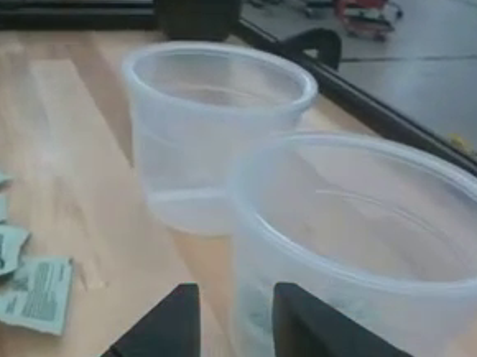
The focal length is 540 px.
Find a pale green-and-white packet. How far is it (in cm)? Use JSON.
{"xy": [28, 301], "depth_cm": 25.5}
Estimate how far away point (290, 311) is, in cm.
9.4
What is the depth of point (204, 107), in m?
0.257
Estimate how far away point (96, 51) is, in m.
0.589
